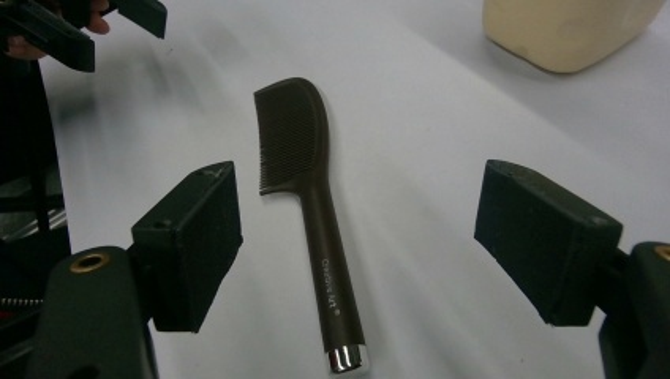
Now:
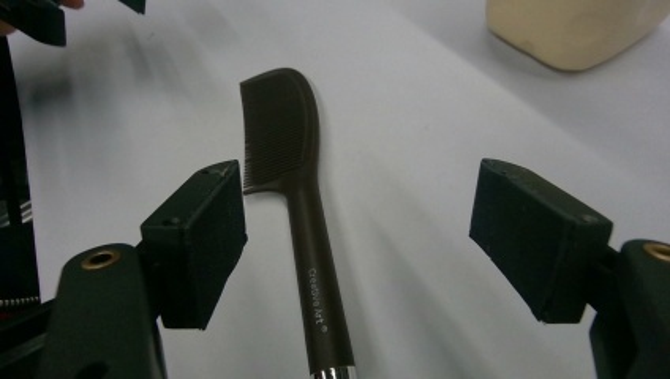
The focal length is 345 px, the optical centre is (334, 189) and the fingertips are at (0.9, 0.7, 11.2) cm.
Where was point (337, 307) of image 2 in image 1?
[348, 294]
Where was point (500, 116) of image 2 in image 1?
[498, 117]
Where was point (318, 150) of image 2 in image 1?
[328, 152]
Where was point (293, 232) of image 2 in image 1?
[306, 228]
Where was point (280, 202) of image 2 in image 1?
[294, 201]
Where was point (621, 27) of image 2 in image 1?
[608, 31]
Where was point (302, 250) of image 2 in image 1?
[316, 243]
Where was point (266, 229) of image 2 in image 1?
[280, 226]
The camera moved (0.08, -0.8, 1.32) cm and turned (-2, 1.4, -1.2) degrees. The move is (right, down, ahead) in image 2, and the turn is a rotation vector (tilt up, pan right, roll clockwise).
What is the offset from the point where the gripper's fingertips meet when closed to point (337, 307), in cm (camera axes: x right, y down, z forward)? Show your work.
In image 1: (348, 294)
Lens distortion: small
Without the rotation = (348, 294) rotated by (2, -1.4, 1.2) degrees = (337, 281)
Shift in y = 281 - 307 = -26 px
Pixels from centre = 281 - 189 = 92 px
Depth = (focal length × move down - pixels from centre × move ahead) / shift = (345 × (-0.8) - 92 × 1.32) / (-26) = (-276 - 121.44) / (-26) = -397.44 / (-26) = 15.3 cm
Right of the camera = (x - centre x) × depth / focal length = (337 - 334) × 15.3 / 345 = 0.1 cm
Down from the camera = (y - centre y) × depth / focal length = (307 - 189) × 15.3 / 345 = 5.2 cm
Offset = (right, down, depth) - fingertips = (0.1, 5.2, 15.3) - (0.9, 0.7, 11.2) = (-0.8, 4.5, 4.1) cm
Between the fingers? no
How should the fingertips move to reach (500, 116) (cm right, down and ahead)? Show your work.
In image 1: (498, 117)
Lens distortion: small
Without the rotation = (498, 117) rotated by (2, -1.4, 1.2) degrees = (491, 109)
Shift in x = 491 - 500 = -9 px, too small to triangulate
Depth ≈ 20.2 cm
Right of the camera = (x - centre x) × depth / focal length = (500 - 334) × 20.2 / 345 = 9.7 cm
Down from the camera = (y - centre y) × depth / focal length = (116 - 189) × 20.2 / 345 = -4.3 cm
Offset = (right, down, depth) - fingertips = (9.7, -4.3, 20.2) - (0.9, 0.7, 11.2) = (8.8, -5.0, 9.0) cm
Between the fingers? no
